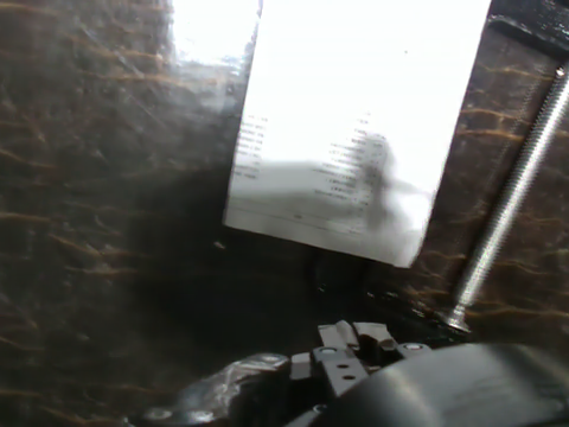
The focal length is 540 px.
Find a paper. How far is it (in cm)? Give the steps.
Position in the image: (358, 119)
Edge pixels: (246, 94), (452, 135)
Apparent size = sqrt((452 - 246)^2 + (135 - 94)^2) = 210 px
Physical size ≈ 15.3 cm
Depth = focal length * physical size / apparent size = 540 * 15.3 / 210 = 39.3 cm
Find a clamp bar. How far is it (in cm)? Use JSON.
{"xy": [523, 189], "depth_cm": 40.8}
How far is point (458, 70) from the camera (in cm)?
38.4
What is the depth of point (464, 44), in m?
0.380
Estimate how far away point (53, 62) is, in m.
0.379
